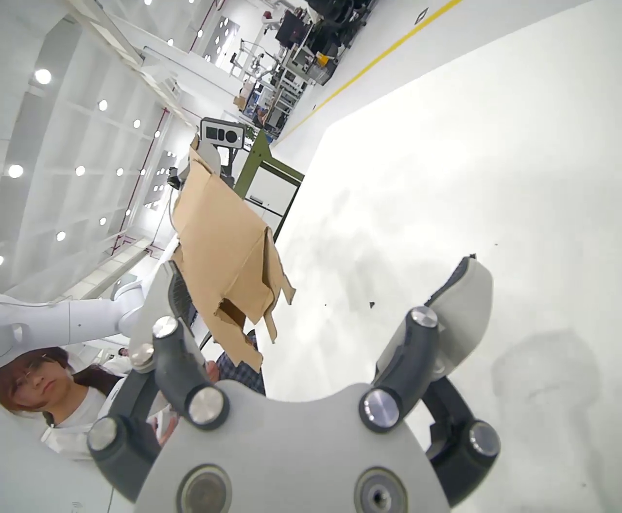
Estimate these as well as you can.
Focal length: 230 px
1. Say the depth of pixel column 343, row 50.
~320.6 centimeters
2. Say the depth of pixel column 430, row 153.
~26.4 centimeters
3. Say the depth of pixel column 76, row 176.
~428.6 centimeters
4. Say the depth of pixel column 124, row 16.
~353.6 centimeters
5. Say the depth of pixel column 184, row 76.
~450.7 centimeters
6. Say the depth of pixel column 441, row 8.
~145.8 centimeters
